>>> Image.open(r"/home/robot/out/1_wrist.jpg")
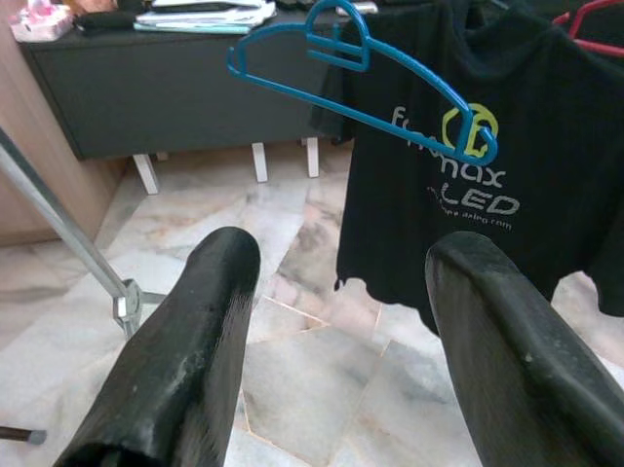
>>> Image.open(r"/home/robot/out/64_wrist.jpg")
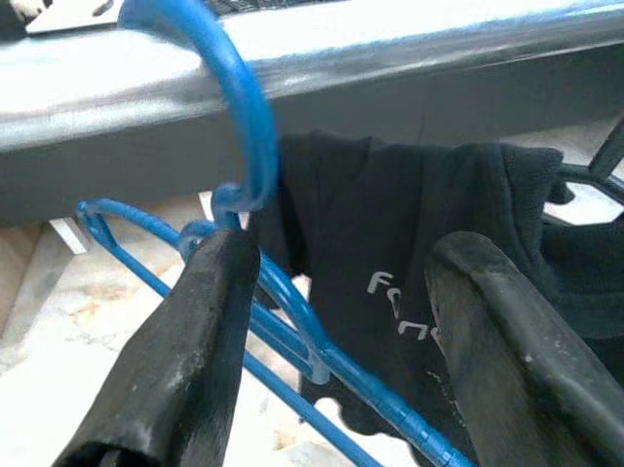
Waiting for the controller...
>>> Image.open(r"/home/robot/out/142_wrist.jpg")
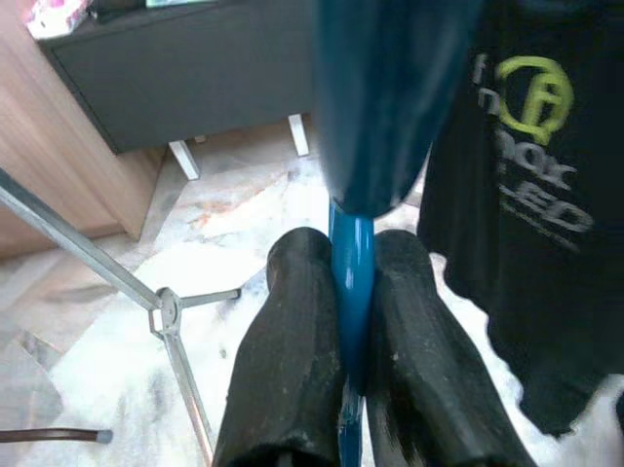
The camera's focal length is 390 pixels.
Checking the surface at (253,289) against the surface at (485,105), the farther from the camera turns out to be the surface at (253,289).
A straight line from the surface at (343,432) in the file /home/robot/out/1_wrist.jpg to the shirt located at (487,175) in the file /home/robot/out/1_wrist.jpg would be 59 cm long.
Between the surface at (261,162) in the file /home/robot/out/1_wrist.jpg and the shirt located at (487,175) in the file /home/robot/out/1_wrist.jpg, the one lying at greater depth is the surface at (261,162) in the file /home/robot/out/1_wrist.jpg.
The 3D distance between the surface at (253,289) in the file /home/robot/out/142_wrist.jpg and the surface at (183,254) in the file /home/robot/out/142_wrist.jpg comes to 27 cm.
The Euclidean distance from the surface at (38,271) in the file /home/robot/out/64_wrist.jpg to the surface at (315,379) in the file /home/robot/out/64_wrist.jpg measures 119 cm.
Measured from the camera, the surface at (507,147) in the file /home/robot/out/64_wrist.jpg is 16 cm away.
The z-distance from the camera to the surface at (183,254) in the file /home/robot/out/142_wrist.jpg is 112 cm.
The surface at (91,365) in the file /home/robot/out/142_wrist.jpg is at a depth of 93 cm.
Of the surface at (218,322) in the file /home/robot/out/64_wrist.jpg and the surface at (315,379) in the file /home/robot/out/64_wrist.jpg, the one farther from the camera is the surface at (315,379) in the file /home/robot/out/64_wrist.jpg.
